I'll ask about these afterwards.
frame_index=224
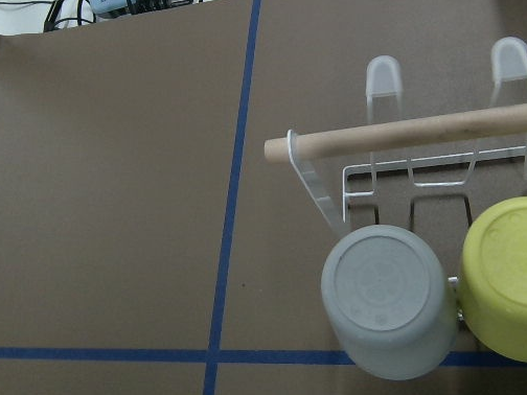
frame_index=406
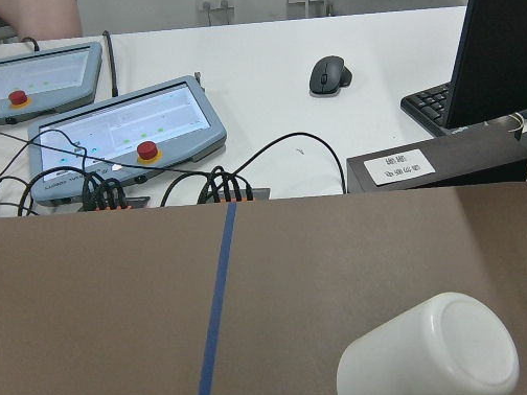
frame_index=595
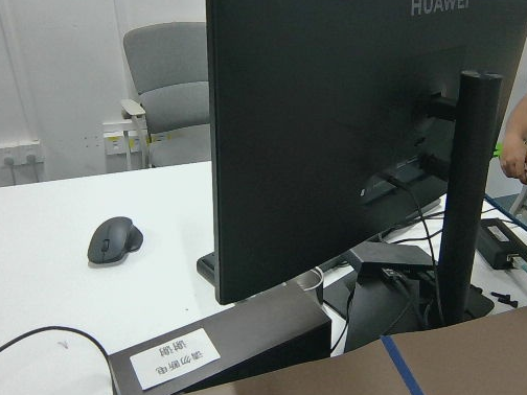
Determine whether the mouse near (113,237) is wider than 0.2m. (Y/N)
N.
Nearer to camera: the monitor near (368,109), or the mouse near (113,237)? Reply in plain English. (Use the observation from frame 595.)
Comparing how far the monitor near (368,109) and the mouse near (113,237) are from the camera, the nearer is the monitor.
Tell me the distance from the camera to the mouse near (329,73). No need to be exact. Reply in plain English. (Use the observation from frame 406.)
Seen from the camera, the mouse near (329,73) lies at a depth of 0.88m.
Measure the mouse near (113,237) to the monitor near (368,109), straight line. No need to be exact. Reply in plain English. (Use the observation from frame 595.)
distance from the mouse near (113,237) to the monitor near (368,109) is roughly 0.49m
